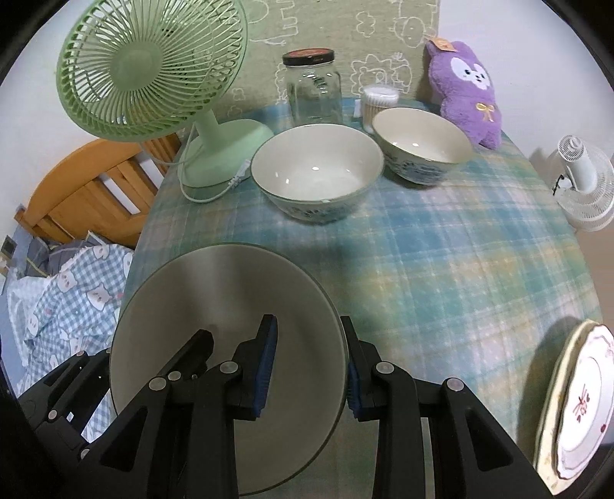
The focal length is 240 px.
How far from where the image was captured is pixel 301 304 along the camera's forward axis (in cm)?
11.1

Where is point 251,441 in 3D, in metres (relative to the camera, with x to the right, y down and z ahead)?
(-0.029, 0.096, 0.097)

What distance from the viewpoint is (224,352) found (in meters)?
0.14

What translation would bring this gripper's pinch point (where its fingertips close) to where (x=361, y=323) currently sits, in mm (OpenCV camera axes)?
(48, 17, 70)

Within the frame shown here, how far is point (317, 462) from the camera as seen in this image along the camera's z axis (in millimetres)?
145

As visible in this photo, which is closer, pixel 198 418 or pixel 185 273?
pixel 198 418

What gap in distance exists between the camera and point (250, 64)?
31.0 cm

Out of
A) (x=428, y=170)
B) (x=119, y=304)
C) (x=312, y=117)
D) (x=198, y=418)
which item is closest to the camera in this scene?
(x=198, y=418)

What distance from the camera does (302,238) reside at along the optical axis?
24.9 cm

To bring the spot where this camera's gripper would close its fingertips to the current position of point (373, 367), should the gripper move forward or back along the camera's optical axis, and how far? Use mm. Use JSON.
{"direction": "back", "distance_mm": 52}

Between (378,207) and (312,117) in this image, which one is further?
(312,117)

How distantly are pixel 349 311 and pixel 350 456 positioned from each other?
0.13m

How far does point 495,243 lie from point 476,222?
0.116ft

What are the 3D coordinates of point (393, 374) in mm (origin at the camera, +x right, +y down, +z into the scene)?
(31, 39, 72)

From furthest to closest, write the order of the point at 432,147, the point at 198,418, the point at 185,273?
the point at 432,147
the point at 185,273
the point at 198,418

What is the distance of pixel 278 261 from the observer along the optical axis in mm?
115

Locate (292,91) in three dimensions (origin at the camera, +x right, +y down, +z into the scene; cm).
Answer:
(-1.9, -23.8, 26.5)

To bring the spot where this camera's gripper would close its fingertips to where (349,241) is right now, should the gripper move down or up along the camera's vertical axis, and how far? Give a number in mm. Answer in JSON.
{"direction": "up", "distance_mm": 59}

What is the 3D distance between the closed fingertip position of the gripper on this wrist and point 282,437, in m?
0.06

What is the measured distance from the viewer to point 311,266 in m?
0.23

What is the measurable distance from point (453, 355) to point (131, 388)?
0.24 metres

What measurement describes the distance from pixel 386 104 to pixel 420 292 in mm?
267

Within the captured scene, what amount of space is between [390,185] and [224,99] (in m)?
0.36

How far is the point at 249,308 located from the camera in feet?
0.46

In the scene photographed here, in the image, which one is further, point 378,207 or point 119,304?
point 119,304

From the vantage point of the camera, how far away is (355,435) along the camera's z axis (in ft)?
0.50

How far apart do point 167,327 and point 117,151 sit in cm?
52.5
